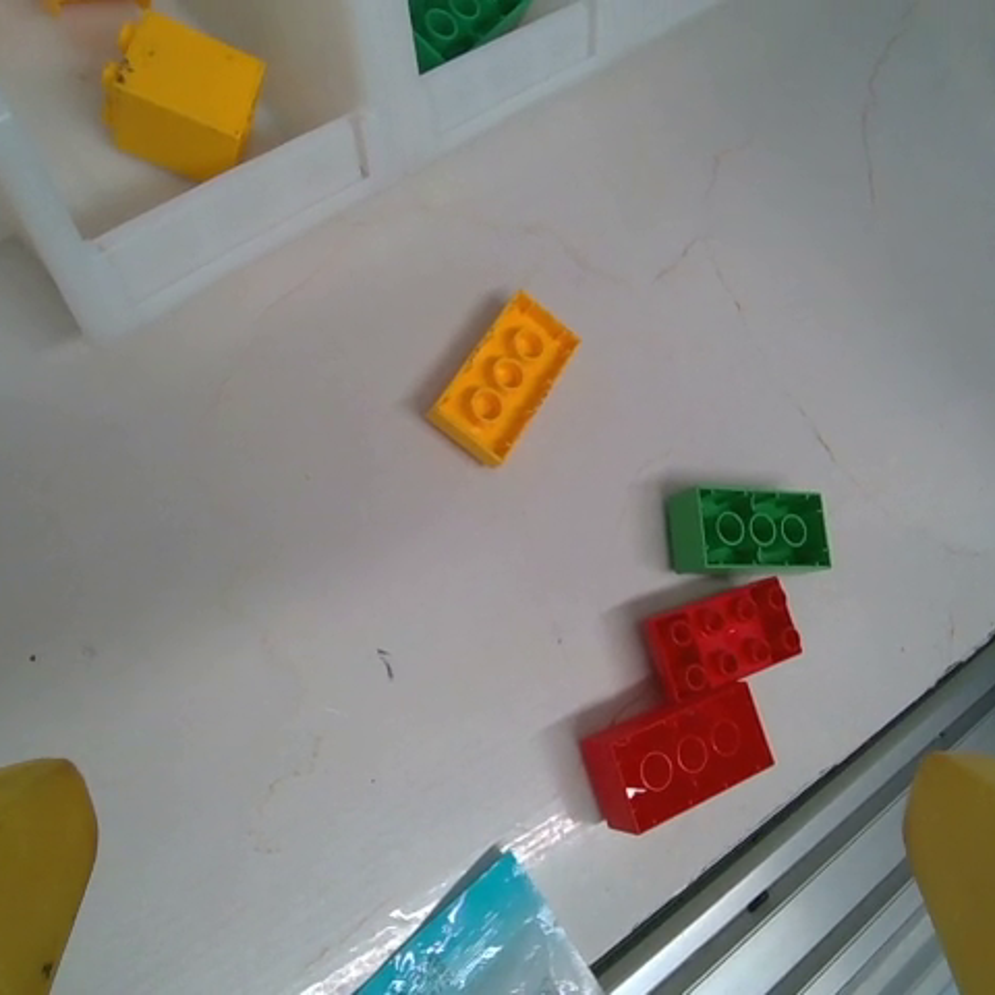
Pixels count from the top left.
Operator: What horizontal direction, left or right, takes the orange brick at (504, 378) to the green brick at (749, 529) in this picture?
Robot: right
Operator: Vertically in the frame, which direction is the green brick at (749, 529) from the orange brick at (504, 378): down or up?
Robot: down
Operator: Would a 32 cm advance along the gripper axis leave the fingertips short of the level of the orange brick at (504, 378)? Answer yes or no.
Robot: no
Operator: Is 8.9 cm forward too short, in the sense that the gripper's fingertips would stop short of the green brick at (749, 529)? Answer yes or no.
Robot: yes
